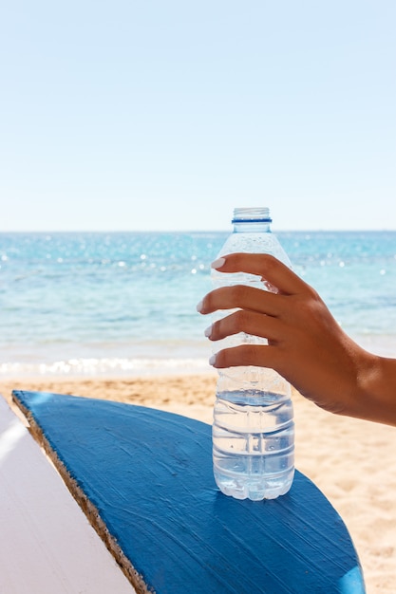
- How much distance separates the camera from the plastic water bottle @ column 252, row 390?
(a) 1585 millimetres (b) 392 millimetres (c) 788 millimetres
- c
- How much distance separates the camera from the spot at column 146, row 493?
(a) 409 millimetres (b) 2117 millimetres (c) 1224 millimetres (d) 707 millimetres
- d
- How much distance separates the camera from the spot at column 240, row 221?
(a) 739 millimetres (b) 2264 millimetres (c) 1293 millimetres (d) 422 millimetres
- a
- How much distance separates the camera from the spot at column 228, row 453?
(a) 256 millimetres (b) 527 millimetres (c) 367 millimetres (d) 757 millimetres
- d
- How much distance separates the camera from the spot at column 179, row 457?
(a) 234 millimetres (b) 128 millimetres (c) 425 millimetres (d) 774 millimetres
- d
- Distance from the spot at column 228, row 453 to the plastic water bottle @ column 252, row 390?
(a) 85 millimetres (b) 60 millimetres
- b
